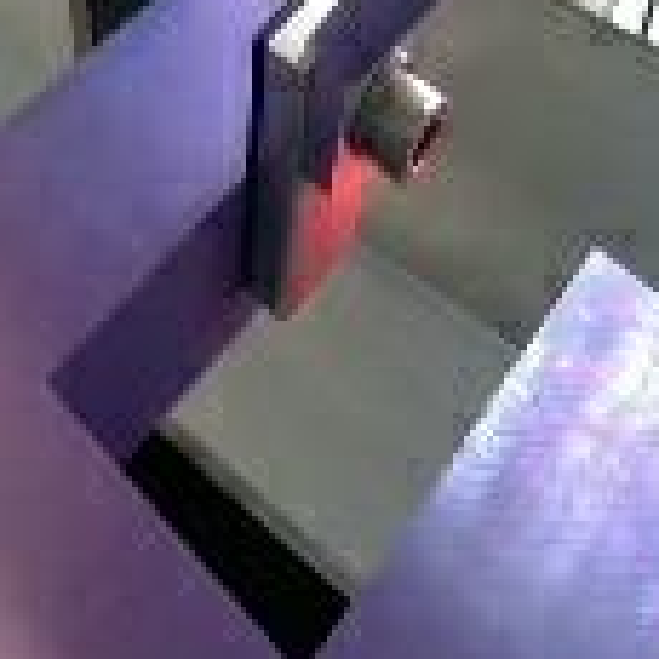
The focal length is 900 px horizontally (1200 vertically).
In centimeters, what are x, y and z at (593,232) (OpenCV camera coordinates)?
(14.5, -4.1, 54.0)

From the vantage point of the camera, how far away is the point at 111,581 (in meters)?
0.128

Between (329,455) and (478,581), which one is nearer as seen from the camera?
(478,581)

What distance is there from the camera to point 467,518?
0.473ft

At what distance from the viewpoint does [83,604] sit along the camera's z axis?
125 mm

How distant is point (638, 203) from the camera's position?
53.4 cm

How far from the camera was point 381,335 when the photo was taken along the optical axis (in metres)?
0.450

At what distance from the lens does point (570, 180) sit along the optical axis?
0.544 m

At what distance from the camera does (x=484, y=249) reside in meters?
0.555

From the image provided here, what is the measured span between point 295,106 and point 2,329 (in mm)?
58

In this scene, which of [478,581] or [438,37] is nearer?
[478,581]

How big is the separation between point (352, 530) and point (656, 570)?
14.2 cm

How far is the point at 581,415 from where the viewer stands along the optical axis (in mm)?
157

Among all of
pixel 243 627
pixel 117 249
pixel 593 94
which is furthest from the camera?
pixel 593 94

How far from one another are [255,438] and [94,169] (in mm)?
138

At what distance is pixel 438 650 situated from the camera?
132 mm

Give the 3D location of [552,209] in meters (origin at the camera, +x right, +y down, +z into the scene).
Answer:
(0.125, -0.051, 0.546)

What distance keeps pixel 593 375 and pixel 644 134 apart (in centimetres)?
40.2

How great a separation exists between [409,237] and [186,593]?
0.447 m

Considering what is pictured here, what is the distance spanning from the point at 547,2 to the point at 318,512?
353 mm

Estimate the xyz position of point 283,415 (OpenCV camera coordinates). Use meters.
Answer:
(-0.017, 0.023, 0.321)

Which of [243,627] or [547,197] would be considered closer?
[243,627]

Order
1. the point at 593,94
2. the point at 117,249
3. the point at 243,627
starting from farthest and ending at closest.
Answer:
the point at 593,94 → the point at 117,249 → the point at 243,627
